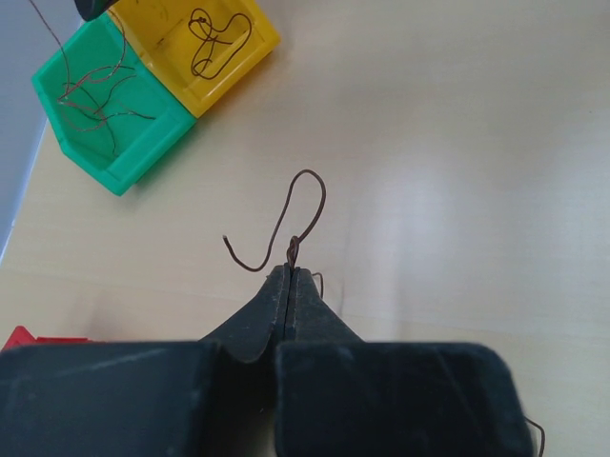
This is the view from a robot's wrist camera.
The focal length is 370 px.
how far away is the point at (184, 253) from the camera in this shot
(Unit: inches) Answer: About 15.0 in.
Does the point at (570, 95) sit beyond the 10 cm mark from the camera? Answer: Yes
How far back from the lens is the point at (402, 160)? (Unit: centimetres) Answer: That's 32.2 cm.
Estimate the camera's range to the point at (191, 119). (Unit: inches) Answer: Maybe 15.2 in.
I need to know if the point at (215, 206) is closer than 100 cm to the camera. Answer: Yes
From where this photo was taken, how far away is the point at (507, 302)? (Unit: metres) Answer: It's roughly 0.262 m from the lens.
